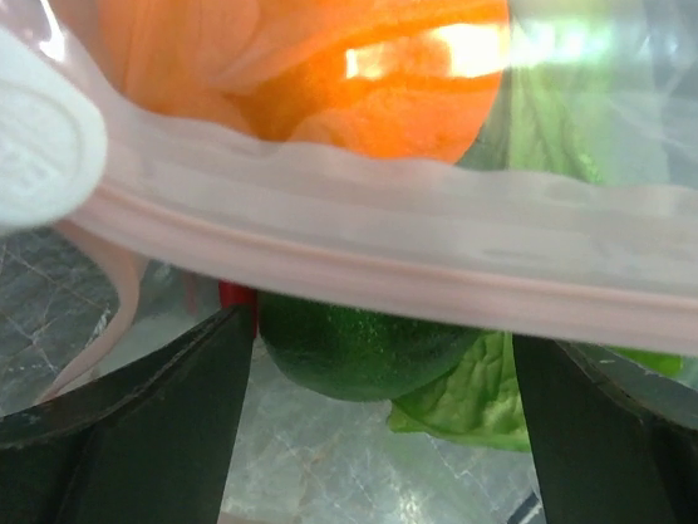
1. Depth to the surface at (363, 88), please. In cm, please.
12.0 cm.
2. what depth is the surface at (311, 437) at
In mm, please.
203 mm.
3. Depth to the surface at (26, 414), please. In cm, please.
8.3 cm.
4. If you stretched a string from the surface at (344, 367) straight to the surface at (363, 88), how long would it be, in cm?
7.2 cm.
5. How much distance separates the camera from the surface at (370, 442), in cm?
21.9 cm.
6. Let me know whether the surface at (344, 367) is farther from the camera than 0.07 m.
Yes.
